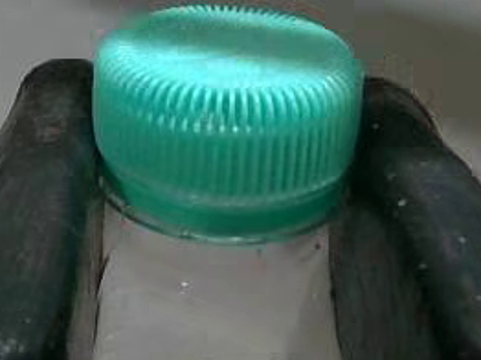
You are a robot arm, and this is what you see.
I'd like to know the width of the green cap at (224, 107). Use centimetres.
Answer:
2.8cm
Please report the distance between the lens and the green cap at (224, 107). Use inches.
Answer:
2.8in
